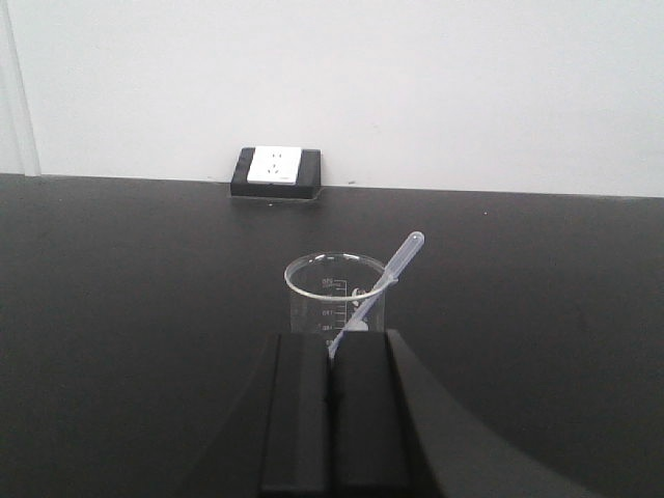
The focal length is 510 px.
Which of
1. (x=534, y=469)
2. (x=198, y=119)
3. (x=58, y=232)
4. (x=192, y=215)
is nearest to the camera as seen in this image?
(x=534, y=469)

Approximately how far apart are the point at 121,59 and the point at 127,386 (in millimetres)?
709

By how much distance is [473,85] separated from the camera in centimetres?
83.7

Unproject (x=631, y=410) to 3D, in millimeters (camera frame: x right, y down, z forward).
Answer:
(205, 121, 356)

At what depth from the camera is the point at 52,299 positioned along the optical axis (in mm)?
509

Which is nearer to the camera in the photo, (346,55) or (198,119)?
(346,55)

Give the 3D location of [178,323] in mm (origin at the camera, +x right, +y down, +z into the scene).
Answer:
(-141, 81, 465)

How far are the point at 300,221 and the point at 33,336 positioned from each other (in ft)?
1.23

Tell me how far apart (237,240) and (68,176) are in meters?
0.51

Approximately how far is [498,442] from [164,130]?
0.95 meters

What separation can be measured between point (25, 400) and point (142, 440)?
0.343ft

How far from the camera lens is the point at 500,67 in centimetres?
82.2

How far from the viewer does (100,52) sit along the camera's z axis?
0.90m

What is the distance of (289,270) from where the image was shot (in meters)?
0.37

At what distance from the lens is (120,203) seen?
32.26 inches

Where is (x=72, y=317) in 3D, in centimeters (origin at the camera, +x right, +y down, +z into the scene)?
(-24.1, 7.7, 47.4)

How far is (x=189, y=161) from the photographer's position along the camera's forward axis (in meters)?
0.95

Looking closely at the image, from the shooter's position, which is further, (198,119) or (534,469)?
(198,119)

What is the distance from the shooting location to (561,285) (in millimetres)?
542

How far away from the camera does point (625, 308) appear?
497mm

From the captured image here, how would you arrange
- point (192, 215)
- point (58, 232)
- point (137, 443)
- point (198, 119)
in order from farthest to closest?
point (198, 119), point (192, 215), point (58, 232), point (137, 443)

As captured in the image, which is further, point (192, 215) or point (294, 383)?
point (192, 215)

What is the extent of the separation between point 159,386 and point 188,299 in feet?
0.46
